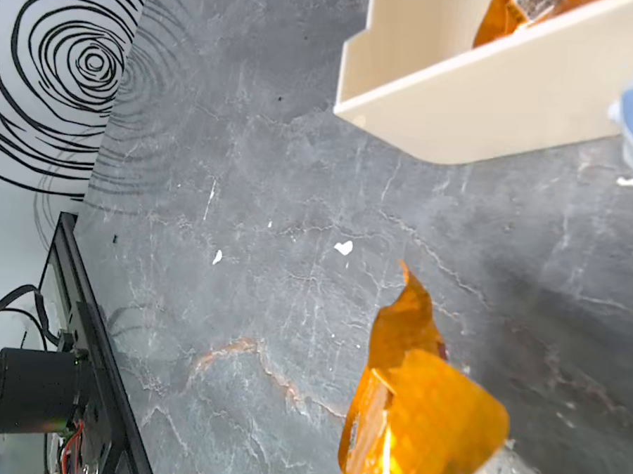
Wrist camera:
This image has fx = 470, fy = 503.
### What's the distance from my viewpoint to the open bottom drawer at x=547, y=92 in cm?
11.4

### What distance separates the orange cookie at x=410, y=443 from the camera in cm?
7.7

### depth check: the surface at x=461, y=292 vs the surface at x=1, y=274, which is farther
surface at x=1, y=274

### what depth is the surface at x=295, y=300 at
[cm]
22.6

